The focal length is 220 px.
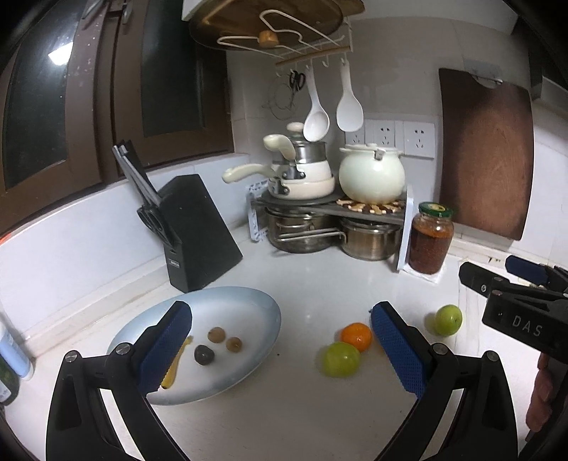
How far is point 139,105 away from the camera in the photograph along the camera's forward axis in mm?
362

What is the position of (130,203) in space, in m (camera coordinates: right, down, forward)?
(-0.313, -0.077, 0.370)

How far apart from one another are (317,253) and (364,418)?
1.329 ft

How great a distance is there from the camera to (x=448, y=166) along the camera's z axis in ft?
1.246

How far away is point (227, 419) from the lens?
0.619 feet

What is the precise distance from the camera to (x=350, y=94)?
39.4cm

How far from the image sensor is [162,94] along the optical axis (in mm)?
399

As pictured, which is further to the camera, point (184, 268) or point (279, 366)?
point (184, 268)

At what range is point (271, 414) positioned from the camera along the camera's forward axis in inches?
7.75

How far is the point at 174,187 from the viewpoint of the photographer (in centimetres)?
36.1

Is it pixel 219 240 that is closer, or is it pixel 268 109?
pixel 219 240

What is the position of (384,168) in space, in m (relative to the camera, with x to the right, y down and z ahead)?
(0.213, -0.149, 0.396)

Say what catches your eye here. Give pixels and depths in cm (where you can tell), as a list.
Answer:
- dark fruit (203, 354): 25.7 cm
- pale blue plate (248, 308): 36.8 cm
- black knife block (199, 231): 40.2 cm
- banana (173, 369)
- green apple (340, 358): 22.3 cm
- jar (430, 241): 36.8 cm

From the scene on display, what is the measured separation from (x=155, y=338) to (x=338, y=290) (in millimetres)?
373

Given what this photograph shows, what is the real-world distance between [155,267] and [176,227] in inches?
6.13

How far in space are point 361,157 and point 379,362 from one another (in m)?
0.379

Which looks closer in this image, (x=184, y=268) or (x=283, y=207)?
(x=184, y=268)

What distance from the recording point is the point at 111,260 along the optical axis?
1.170 feet
